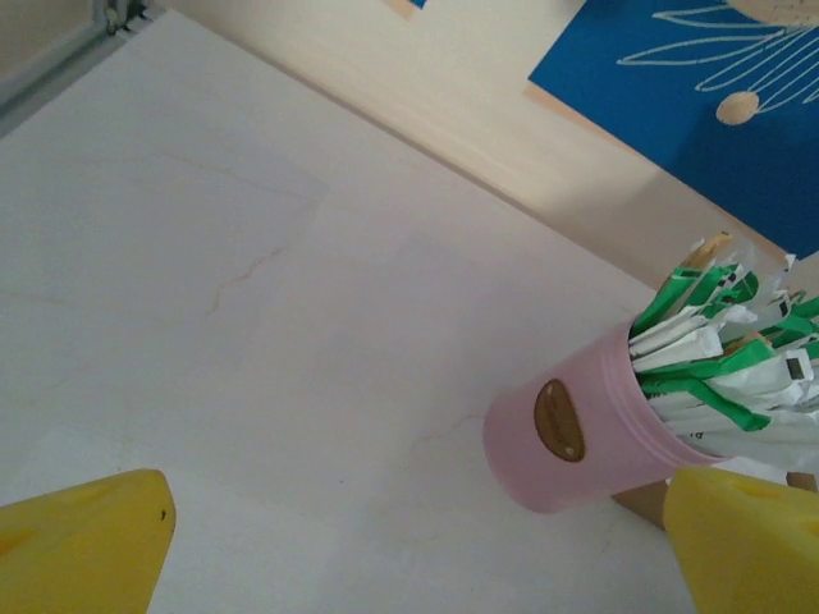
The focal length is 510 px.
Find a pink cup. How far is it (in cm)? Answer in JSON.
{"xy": [579, 435], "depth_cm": 33.0}
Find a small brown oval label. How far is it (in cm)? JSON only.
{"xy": [556, 416], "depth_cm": 34.6}
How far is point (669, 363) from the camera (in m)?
0.275
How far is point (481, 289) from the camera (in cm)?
50.5
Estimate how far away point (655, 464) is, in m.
0.305
